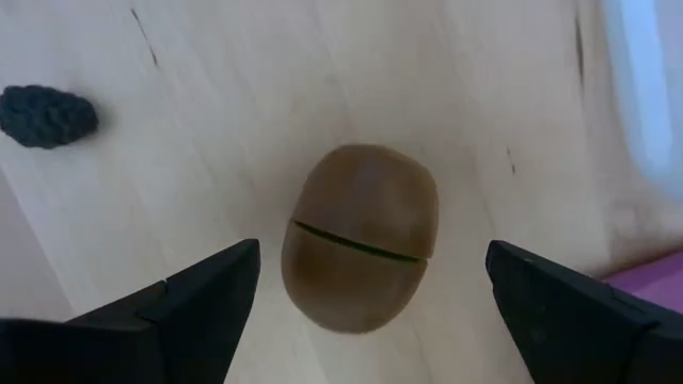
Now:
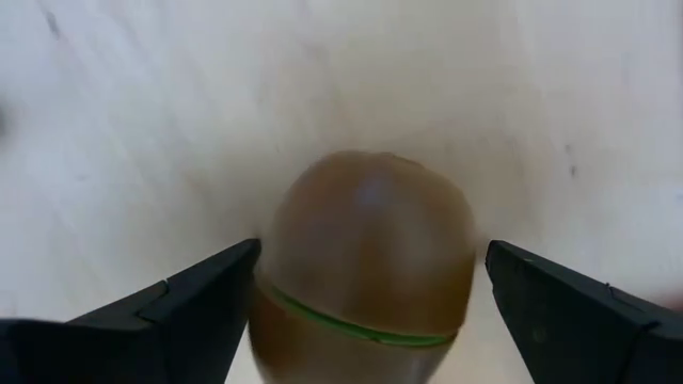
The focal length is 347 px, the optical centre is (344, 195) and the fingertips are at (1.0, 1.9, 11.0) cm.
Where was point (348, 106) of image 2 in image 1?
[352, 117]
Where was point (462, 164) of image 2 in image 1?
[432, 161]
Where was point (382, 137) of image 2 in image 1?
[375, 139]
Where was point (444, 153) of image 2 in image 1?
[419, 152]
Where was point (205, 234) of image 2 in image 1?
[250, 219]
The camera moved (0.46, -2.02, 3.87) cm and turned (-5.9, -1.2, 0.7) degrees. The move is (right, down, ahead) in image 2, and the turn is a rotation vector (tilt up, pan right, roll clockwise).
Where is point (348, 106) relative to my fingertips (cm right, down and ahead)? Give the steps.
Same point in image 1: (352, 117)
Lens distortion: small
Without the rotation = (352, 117) rotated by (5.9, 1.2, -0.7) degrees = (358, 78)
Shift in y = 78 - 106 = -28 px
Pixels from centre = 78 - 195 = -117 px
Depth = (focal length * move down - pixels from centre * move ahead) / shift = (347 * (-2.02) - (-117) * 3.87) / (-28) = (-700.94 - (-452.79)) / (-28) = -248.15 / (-28) = 8.9 cm
Right of the camera = (x - centre x) * depth / focal length = (348 - 344) * 8.9 / 347 = 0.1 cm
Down from the camera = (y - centre y) * depth / focal length = (106 - 195) * 8.9 / 347 = -2.3 cm
Offset = (right, down, depth) - fingertips = (0.1, -2.3, 8.9) - (1.0, 1.9, 11.0) = (-0.9, -4.2, -2.1) cm
If I closed now, would that point be between the fingertips? no
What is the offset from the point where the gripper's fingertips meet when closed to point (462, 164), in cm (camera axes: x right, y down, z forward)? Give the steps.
Same point in image 1: (432, 161)
Lens distortion: small
Without the rotation = (432, 161) rotated by (5.9, 1.2, -0.7) degrees = (441, 123)
Shift in y = 123 - 164 = -41 px
Pixels from centre = 123 - 195 = -72 px
Depth = (focal length * move down - pixels from centre * move ahead) / shift = (347 * (-2.02) - (-72) * 3.87) / (-41) = (-700.94 - (-278.64)) / (-41) = -422.3 / (-41) = 10.3 cm
Right of the camera = (x - centre x) * depth / focal length = (462 - 344) * 10.3 / 347 = 3.5 cm
Down from the camera = (y - centre y) * depth / focal length = (164 - 195) * 10.3 / 347 = -0.9 cm
Offset = (right, down, depth) - fingertips = (3.5, -0.9, 10.3) - (1.0, 1.9, 11.0) = (2.5, -2.8, -0.7) cm
If I closed now, would that point be between the fingertips? no
